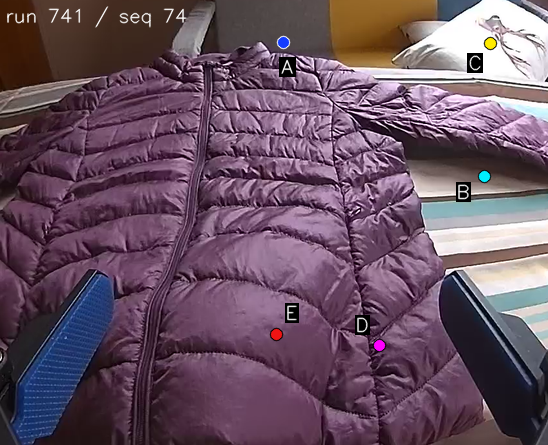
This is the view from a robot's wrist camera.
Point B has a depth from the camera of 16 inches.
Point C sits 32 inches from the camera.
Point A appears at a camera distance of 47 inches.
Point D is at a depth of 10 inches.
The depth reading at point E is 9 inches.
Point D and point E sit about 3 inches from each other.
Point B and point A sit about 38 inches from each other.
